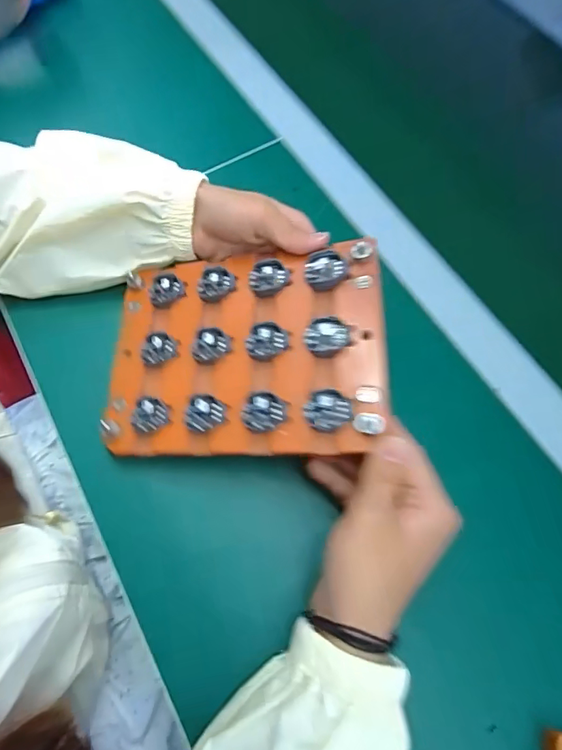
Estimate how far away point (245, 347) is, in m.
0.323
